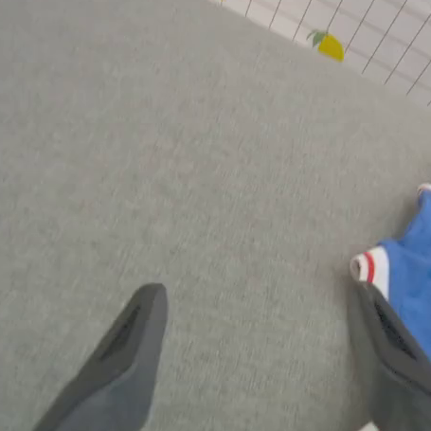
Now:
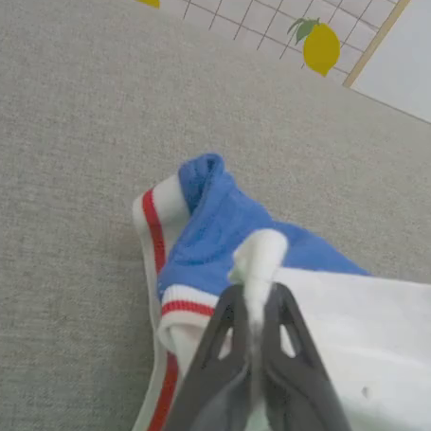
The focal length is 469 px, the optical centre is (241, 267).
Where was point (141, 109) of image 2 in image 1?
[341, 154]
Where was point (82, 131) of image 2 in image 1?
[298, 166]
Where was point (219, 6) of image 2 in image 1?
[397, 63]
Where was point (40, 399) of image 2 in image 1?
[257, 352]
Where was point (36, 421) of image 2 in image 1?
[253, 366]
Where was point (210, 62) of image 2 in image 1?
[398, 120]
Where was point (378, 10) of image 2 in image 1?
out of view
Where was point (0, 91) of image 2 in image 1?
[243, 130]
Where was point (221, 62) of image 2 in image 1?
[407, 121]
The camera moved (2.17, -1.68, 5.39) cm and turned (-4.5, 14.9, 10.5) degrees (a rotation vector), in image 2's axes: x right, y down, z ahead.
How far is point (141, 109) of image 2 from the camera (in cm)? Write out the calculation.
Same point in image 1: (341, 154)
Lens distortion: small
With the camera's turn undone = (341, 154) rotated by (4.5, -14.9, -10.5) degrees = (193, 111)
Shift in x = 193 − 141 = 52 px
Pixels from centre = 193 − 241 = -48 px
Depth = (focal length × move right − pixels from centre × move ahead) ÷ shift = (469 × 2.17 − (-48) × 5.39) ÷ 52 = (1017.73 − (-258.72)) ÷ 52 = 1276.45 ÷ 52 = 24.5 cm
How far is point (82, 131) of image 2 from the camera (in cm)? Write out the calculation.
Same point in image 1: (298, 166)
Lens distortion: small
With the camera's turn undone = (298, 166) rotated by (4.5, -14.9, -10.5) degrees = (152, 128)
Shift in x = 152 − 82 = 70 px
Pixels from centre = 152 − 241 = -89 px
Depth = (focal length × move right − pixels from centre × move ahead) ÷ shift = (469 × 2.17 − (-89) × 5.39) ÷ 70 = (1017.73 − (-479.71)) ÷ 70 = 1497.44 ÷ 70 = 21.4 cm
